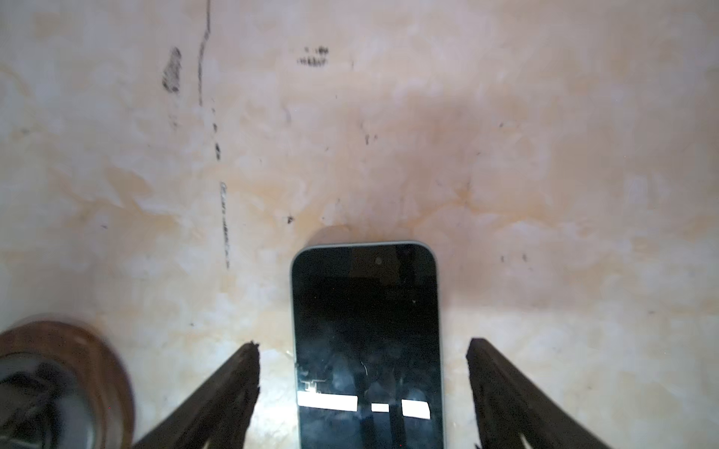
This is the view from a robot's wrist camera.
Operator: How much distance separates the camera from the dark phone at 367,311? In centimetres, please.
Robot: ~12.1 cm
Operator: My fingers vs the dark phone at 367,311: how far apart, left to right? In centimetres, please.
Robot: right 0.3 cm
